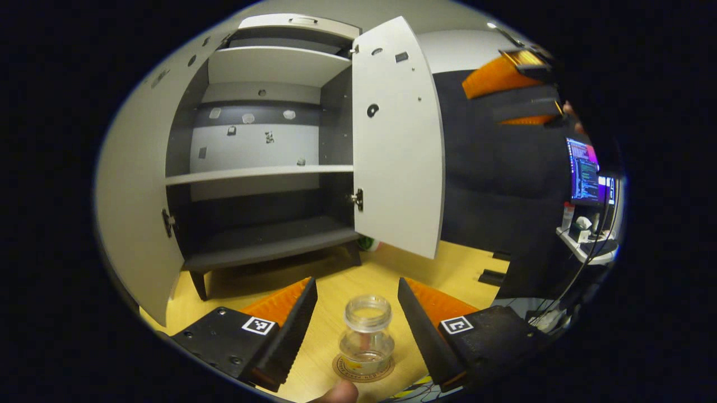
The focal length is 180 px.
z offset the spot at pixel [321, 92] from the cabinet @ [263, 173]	28.7 centimetres
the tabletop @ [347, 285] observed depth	46.9 centimetres
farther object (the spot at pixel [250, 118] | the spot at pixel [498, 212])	the spot at pixel [498, 212]
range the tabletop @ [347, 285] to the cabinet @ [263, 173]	40.2 centimetres
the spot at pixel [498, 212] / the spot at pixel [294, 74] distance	158.4 centimetres
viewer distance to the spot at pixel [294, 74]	47.1 centimetres
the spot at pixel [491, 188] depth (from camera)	99.8 centimetres
